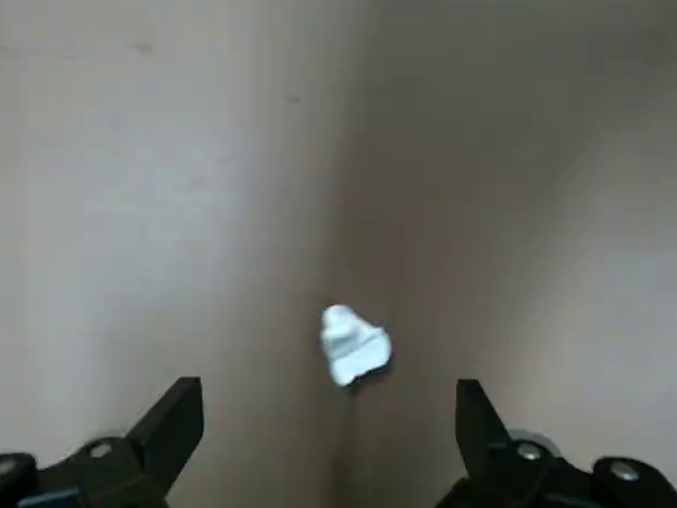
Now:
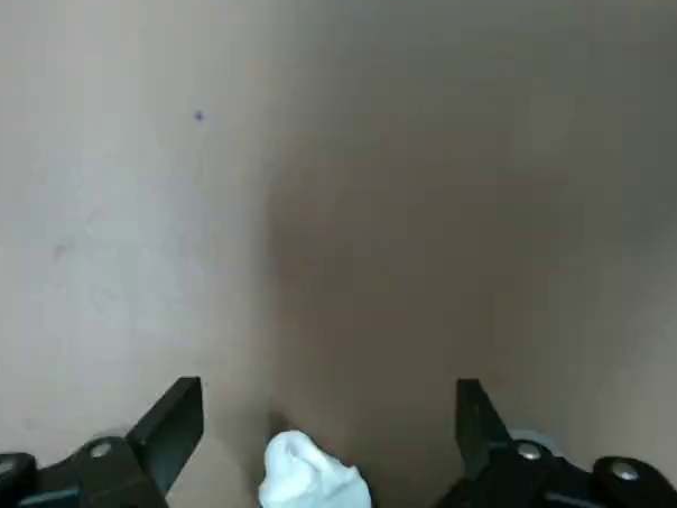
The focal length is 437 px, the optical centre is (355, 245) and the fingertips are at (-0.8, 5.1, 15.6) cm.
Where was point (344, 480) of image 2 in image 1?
[373, 333]
